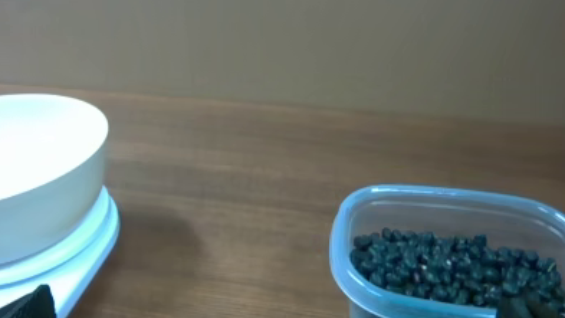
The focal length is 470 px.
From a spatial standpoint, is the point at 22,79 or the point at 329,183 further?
the point at 22,79

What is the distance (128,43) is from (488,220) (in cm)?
49.3

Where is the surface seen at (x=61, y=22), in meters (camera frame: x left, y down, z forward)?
(0.296, -0.183, 0.615)

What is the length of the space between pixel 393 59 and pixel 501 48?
12.3 centimetres

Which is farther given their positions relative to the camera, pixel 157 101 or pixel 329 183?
pixel 157 101

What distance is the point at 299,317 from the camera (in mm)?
325

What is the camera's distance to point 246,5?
56.2 cm

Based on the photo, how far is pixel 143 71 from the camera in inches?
24.84

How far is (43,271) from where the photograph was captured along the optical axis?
12.31 inches

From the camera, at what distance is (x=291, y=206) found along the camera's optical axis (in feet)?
1.426

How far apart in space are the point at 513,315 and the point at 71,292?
294 millimetres

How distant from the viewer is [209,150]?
20.51 inches

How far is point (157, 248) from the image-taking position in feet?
1.252

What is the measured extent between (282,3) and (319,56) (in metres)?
0.079

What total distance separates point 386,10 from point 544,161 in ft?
0.804

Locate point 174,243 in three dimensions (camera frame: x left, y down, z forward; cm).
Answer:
(8.9, 7.0, 38.8)

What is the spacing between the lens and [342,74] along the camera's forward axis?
23.07 inches

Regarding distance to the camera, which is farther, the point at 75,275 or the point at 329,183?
the point at 329,183

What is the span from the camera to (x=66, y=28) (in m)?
0.619

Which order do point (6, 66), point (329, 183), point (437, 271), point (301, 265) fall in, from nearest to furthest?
1. point (437, 271)
2. point (301, 265)
3. point (329, 183)
4. point (6, 66)

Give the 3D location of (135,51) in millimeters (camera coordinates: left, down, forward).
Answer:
(196, -144, 618)

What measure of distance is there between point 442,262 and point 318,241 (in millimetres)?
132

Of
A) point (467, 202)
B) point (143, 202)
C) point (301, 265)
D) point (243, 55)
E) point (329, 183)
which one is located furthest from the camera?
point (243, 55)
